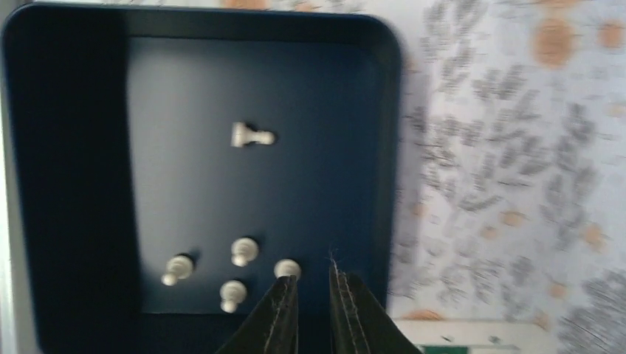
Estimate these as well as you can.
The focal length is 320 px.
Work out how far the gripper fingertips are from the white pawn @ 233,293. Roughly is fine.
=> 0.14 meters.
